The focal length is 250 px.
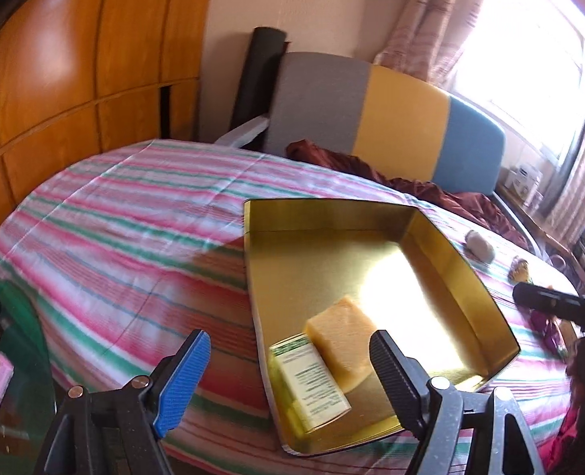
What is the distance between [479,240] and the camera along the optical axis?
14.76 inches

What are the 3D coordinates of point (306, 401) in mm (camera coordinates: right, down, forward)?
(10, 109, 139)

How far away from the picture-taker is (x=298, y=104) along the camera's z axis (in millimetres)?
939

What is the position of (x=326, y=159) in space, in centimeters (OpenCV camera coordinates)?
(8.8, -20.3, 61.7)

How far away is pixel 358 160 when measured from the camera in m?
0.638

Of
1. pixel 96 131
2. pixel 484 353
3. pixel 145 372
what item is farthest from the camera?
pixel 96 131

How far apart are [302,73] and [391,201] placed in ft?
2.502

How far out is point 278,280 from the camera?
270mm

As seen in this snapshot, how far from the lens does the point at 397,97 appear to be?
85.1 centimetres

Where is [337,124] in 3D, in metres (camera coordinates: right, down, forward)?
(0.187, -0.474, 0.942)

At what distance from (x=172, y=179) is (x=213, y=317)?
1.057 ft

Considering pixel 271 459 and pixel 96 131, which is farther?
pixel 96 131

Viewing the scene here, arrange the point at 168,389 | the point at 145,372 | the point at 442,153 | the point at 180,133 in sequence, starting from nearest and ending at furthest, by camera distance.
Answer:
1. the point at 168,389
2. the point at 145,372
3. the point at 442,153
4. the point at 180,133

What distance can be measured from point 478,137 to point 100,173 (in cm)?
139.1

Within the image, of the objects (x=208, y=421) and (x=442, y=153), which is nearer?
(x=208, y=421)

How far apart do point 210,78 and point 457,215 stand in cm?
134.5

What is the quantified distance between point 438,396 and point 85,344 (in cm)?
27.6

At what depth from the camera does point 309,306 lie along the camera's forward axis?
0.248 metres

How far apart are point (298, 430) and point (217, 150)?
1.912 ft

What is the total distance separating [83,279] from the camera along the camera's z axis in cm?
22.0

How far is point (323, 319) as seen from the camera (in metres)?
0.192

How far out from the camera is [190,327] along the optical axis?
0.679ft
